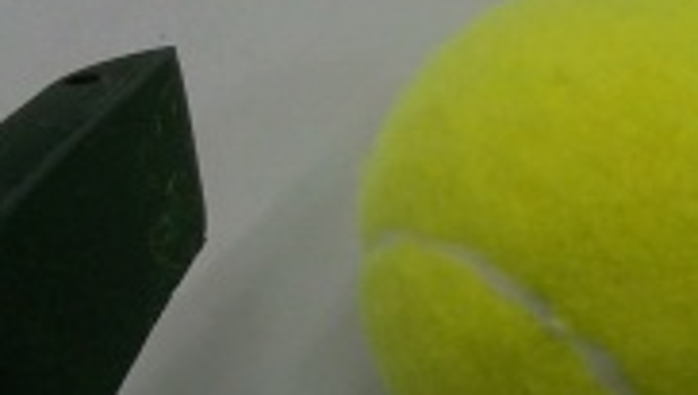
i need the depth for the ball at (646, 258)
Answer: About 6.7 centimeters.
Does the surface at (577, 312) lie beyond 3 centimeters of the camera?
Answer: Yes.
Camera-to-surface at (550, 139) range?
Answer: About 7.1 centimeters.
